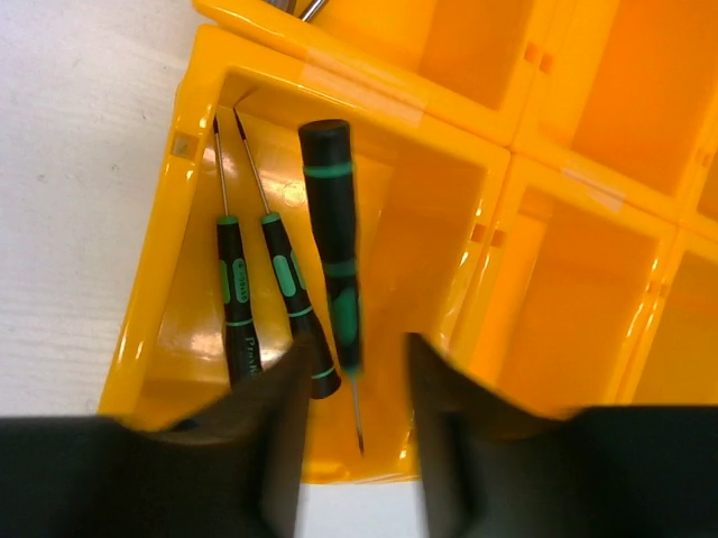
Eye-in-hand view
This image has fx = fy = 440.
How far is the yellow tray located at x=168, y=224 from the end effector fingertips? Something like 6.9cm.
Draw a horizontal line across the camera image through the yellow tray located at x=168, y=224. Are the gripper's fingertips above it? No.
